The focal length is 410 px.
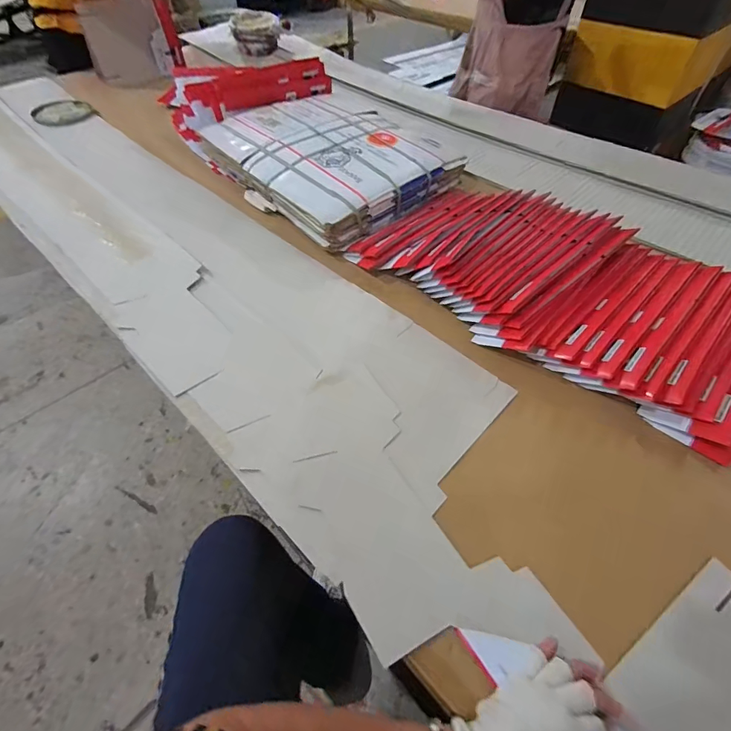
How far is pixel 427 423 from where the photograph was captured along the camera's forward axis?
1.937 feet

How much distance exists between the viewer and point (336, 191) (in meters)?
0.850

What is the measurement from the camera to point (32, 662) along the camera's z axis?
1056 mm

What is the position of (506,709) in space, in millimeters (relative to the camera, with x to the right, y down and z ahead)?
(122, 295, 378)

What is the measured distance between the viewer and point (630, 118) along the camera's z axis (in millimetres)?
1793

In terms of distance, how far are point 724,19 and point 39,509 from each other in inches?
116.31

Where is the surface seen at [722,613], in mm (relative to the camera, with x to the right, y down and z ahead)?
(375, 259, 451)

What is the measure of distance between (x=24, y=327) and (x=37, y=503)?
0.918m

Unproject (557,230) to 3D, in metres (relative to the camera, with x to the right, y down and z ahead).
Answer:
(0.360, -0.254, 0.757)

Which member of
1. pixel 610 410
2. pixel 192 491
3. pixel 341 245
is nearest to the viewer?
pixel 610 410

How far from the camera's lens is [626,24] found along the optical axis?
1.598 m

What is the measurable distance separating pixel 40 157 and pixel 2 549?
111.3 cm

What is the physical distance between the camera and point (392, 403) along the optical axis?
0.621 meters

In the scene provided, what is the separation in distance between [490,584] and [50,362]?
5.989ft

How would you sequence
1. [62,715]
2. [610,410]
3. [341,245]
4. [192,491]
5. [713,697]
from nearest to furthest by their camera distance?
[713,697] < [610,410] < [341,245] < [62,715] < [192,491]

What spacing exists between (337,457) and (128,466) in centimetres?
109.9

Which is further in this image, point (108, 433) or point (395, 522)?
point (108, 433)

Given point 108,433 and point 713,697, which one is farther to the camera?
point 108,433

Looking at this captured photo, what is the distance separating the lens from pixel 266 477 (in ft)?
1.800

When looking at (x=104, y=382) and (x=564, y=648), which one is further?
(x=104, y=382)

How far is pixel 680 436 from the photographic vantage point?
1.906ft

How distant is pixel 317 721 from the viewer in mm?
346

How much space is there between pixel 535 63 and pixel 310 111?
0.776m
